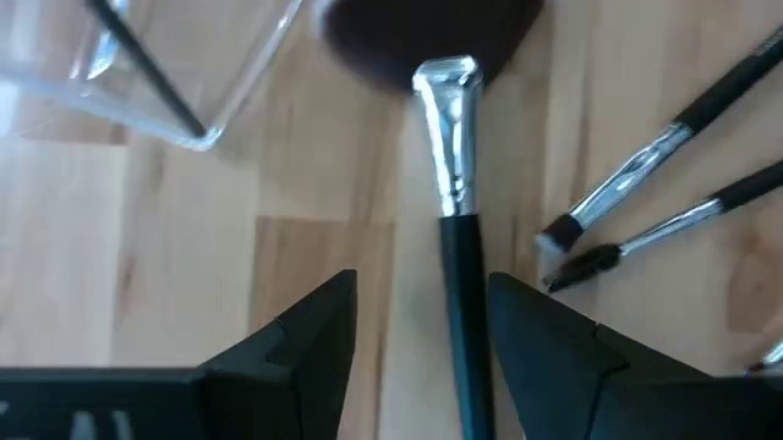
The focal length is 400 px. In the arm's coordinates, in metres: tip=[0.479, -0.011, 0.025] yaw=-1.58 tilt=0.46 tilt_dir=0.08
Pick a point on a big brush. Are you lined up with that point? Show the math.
Big brush: pixel (455, 245)
Spot straight below the gripper: (429, 290)
Offset right in the picture ≈ 0.008 m
Offset up in the picture ≈ 0.014 m
Picture right, in the arm's axes = (cos(yaw), sin(yaw)) = (cos(-1.58), sin(-1.58)) = (-0.009, -1.000)
Picture up, in the arm's axes = (-sin(yaw), cos(yaw)) = (1.000, -0.009)
Move = offset right × picture right + offset up × picture up = 0.008 × (-0.009, -1.000) + 0.014 × (1.000, -0.009) = (0.014, -0.008) m
Goal = tip + move = (0.479, -0.011) + (0.014, -0.008) = (0.493, -0.019) m
Distance to move = √(0.014² + (-0.008)²) = 0.016 m
Lined up (within 0.02 m)? 0.016 < 0.02, so yes
